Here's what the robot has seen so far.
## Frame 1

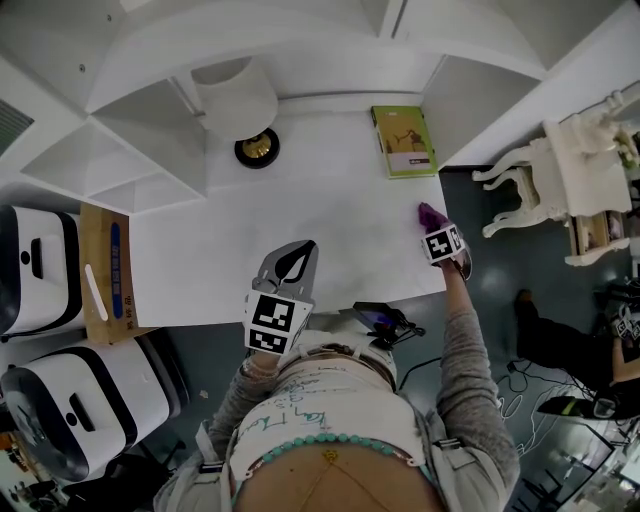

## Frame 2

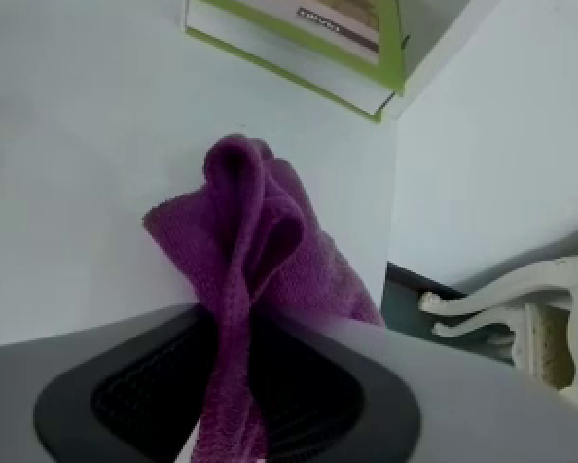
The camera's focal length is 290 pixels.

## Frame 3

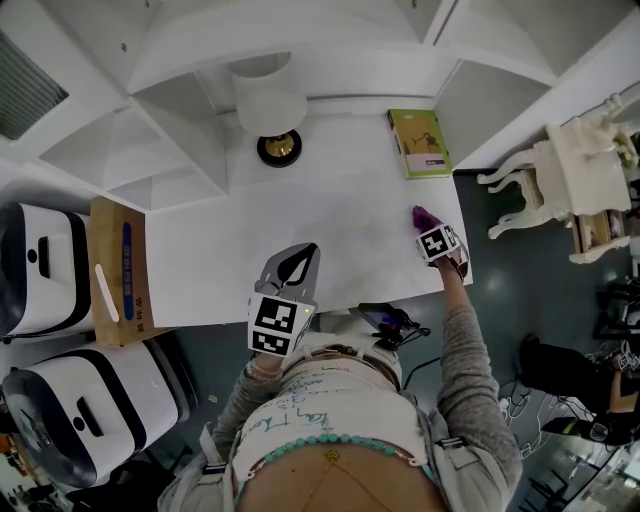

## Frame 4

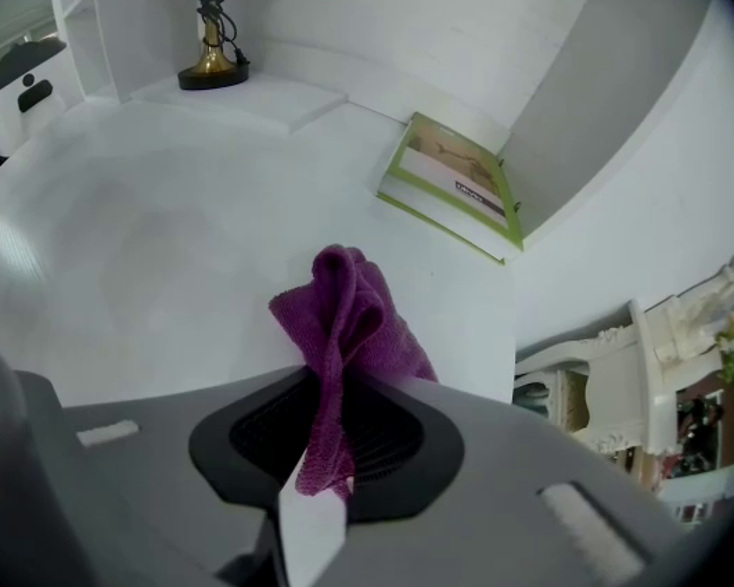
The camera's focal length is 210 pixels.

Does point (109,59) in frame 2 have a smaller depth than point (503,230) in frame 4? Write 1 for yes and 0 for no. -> 1
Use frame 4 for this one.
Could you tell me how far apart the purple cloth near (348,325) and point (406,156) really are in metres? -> 0.186 meters
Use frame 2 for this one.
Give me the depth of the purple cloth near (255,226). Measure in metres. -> 0.106 meters
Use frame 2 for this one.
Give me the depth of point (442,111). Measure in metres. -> 0.469 meters
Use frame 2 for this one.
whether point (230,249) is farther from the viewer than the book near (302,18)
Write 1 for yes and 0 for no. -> 0
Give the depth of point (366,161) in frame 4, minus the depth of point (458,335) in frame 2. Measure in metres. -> -0.878 meters
